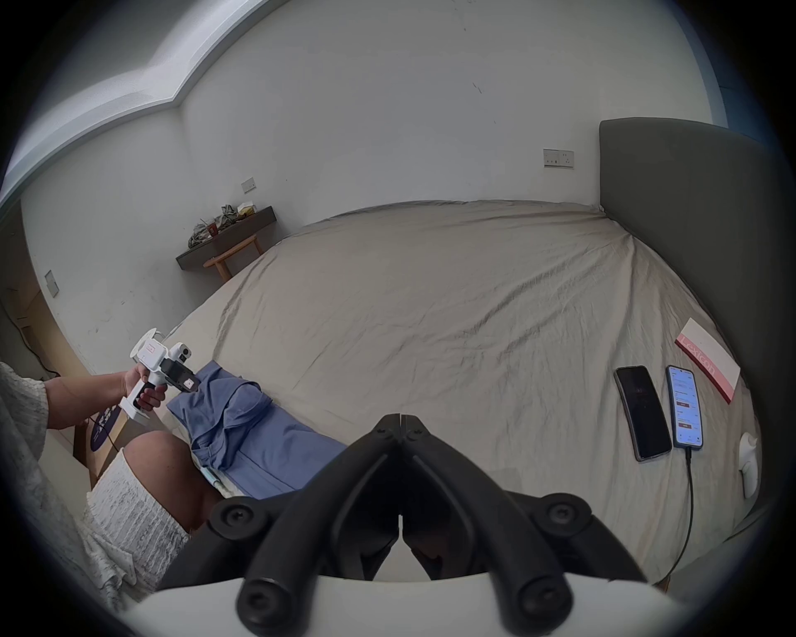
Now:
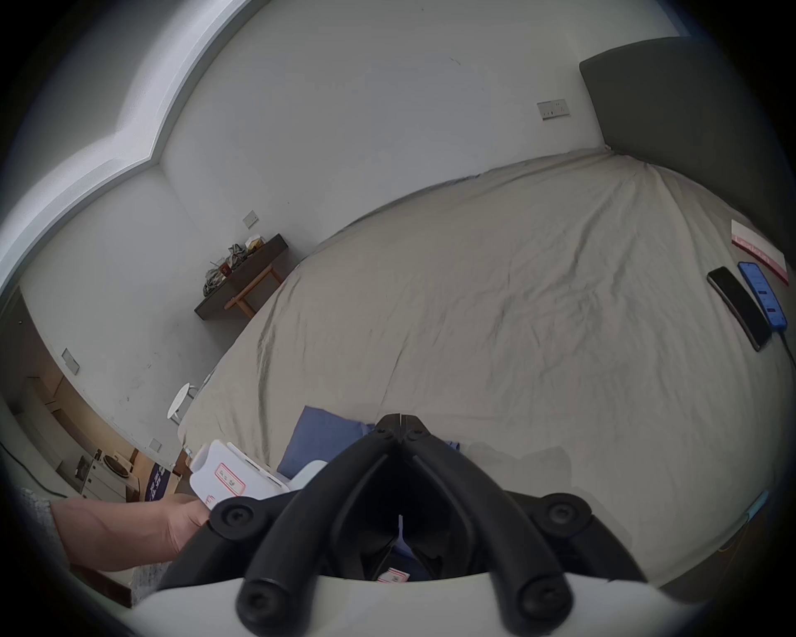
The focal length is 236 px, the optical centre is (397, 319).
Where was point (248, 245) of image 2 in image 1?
[239, 210]
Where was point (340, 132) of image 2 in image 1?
[350, 128]
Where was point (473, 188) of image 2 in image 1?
[451, 216]
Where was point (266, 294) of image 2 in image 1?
[245, 260]
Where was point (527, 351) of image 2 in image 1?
[400, 384]
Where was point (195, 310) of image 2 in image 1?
[177, 258]
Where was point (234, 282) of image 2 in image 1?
[218, 243]
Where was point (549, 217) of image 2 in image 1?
[492, 269]
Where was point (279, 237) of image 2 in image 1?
[270, 209]
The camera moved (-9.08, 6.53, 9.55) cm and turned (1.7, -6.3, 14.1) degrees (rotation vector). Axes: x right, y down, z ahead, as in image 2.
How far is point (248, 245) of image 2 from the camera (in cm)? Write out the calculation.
In image 1: (239, 210)
Lens distortion: too large to triangulate
Estimated depth ≈ 152.0 cm
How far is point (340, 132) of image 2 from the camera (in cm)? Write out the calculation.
In image 1: (350, 128)
Lens distortion: too large to triangulate
Estimated depth ≈ 106.2 cm
